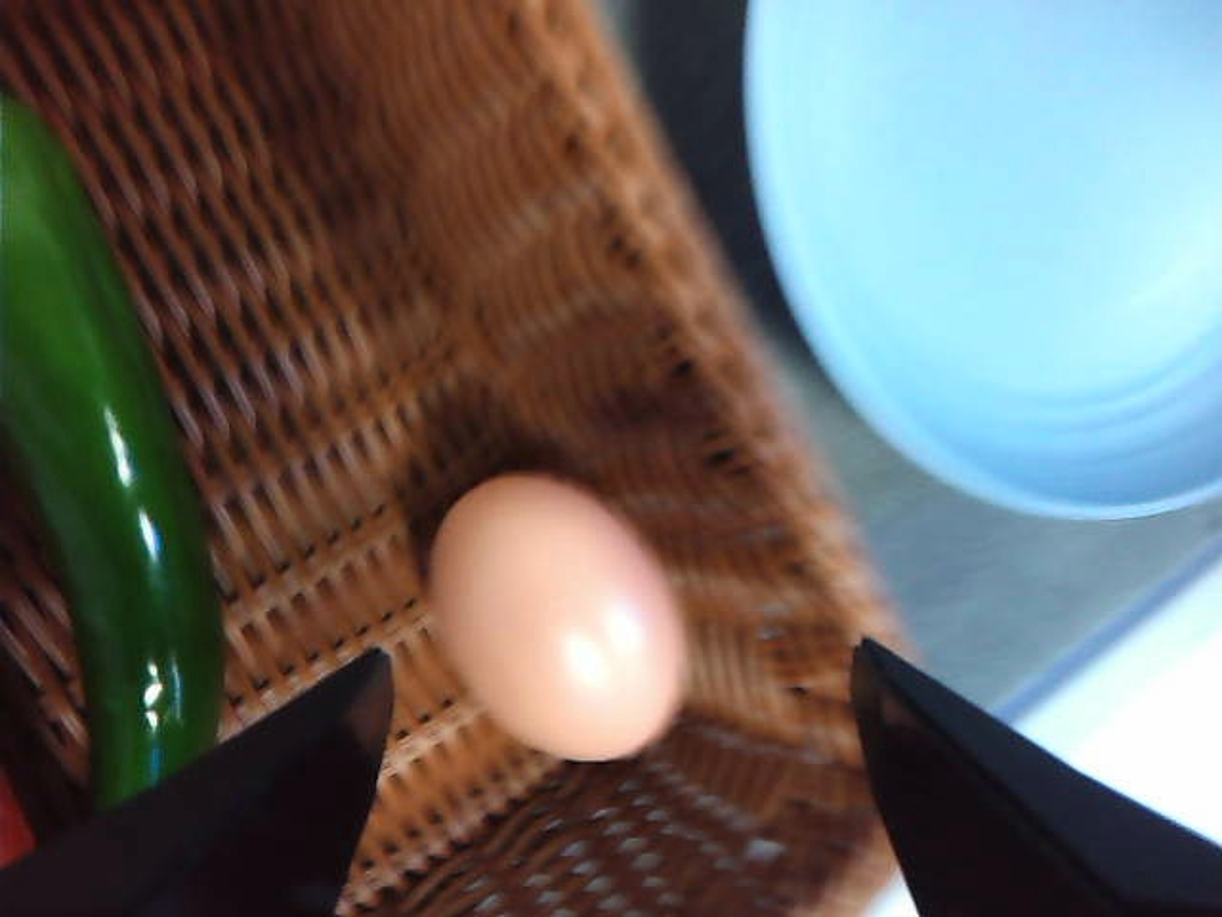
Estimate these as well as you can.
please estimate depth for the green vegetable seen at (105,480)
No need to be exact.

14 centimeters

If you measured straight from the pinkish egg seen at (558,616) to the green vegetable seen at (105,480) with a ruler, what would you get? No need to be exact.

8 centimeters

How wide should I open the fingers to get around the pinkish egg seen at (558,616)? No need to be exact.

6 centimeters

